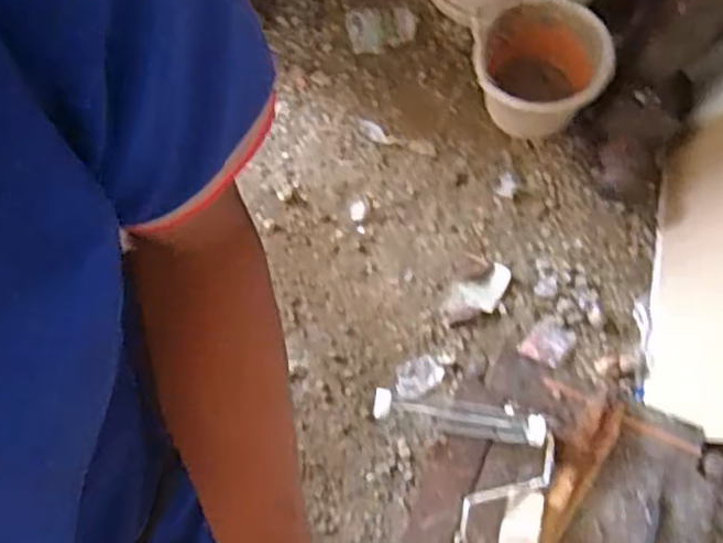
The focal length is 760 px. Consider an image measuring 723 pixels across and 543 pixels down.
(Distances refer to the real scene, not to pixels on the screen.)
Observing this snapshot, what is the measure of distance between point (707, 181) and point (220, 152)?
137.4 centimetres

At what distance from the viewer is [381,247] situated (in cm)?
153.8

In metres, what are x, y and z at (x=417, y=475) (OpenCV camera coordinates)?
(0.105, 0.370, 1.420)

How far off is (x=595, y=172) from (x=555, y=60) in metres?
0.25

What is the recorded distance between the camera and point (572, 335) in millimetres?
1474

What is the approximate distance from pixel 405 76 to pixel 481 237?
1.385ft

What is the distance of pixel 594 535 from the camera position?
1.07m

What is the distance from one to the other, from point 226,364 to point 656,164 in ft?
4.54

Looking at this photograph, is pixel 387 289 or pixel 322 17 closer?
pixel 387 289

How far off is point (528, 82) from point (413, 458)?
832mm

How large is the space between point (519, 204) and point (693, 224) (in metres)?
0.34

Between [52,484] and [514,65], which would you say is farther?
[514,65]

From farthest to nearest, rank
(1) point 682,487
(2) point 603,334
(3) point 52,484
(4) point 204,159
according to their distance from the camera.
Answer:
(2) point 603,334 > (1) point 682,487 > (3) point 52,484 > (4) point 204,159

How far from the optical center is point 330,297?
1476mm

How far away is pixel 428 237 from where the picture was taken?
152.5 centimetres

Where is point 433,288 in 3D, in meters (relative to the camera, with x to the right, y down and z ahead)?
(0.141, 0.030, 1.490)

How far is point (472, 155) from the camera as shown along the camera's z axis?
1.60 metres

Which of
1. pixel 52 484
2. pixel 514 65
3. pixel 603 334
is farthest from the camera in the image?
pixel 514 65

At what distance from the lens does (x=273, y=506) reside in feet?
1.36

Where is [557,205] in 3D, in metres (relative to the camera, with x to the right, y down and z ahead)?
(0.411, -0.140, 1.574)

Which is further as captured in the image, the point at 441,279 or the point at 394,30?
the point at 394,30

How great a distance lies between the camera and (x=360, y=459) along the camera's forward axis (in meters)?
1.42

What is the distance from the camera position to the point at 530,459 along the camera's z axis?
1066 millimetres
